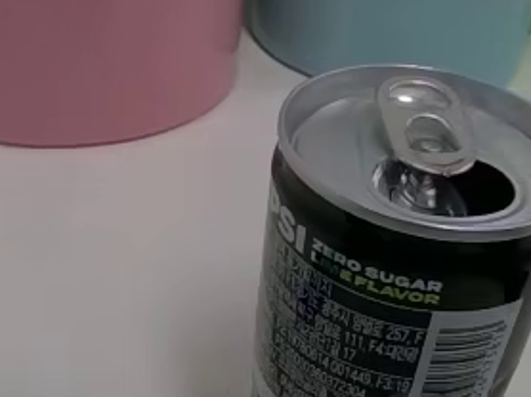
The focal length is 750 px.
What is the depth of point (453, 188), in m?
0.12
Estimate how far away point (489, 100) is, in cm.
14.2
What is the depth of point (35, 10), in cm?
25.4
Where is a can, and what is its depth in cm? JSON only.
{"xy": [405, 254], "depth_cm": 10.9}
